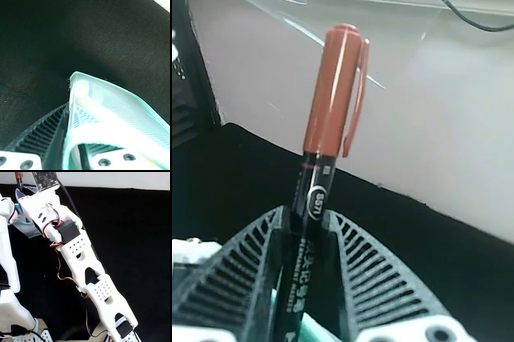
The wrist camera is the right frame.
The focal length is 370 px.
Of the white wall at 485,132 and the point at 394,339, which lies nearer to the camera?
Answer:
The point at 394,339.
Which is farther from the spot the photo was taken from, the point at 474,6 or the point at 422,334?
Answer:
The point at 474,6.
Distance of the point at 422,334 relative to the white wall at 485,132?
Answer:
37.7 centimeters.
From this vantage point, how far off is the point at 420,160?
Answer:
50.2 centimeters.
